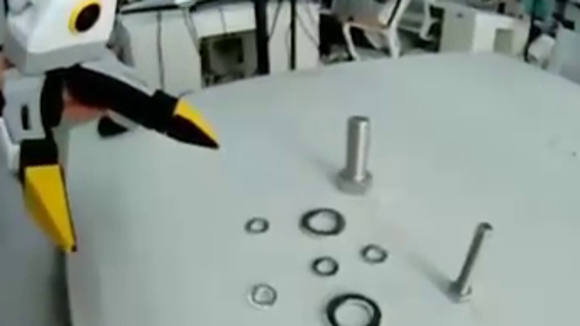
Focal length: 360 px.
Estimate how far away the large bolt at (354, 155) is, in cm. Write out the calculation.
Actual size ≈ 6.7 cm
Edge pixels: (354, 117), (354, 193)
Size in the image = 193 − 117 = 76 px
Depth = focal length × actual size / size in the image = 360 × 6.7 / 76 = 31.7 cm
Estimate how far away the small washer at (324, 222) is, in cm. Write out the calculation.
Actual size ≈ 3.4 cm
Edge pixels: (301, 222), (344, 222)
Size in the image = 344 − 301 = 43 px
Depth = focal length × actual size / size in the image = 360 × 3.4 / 43 = 28.5 cm
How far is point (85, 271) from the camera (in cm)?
23.2
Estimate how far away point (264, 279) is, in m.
0.234
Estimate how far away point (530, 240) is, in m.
0.264
